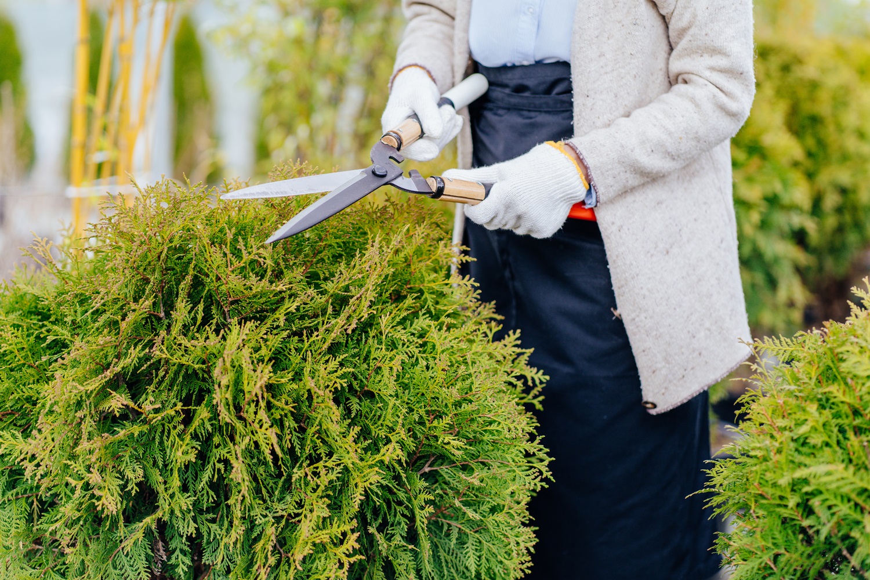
Operator: narrower than 20 centimeters, the white knit glove at 525,192?
Robot: yes
Operator: Looking at this picture, how long is the metal blade at 295,185?
Robot: about 17 centimeters
Operator: Which is closer to the camera if you compare the shear handle at 447,98 and the metal blade at 295,185?
Robot: the metal blade
Operator: distance from camera to the hedge shears at 375,173?
Robot: about 113 centimeters
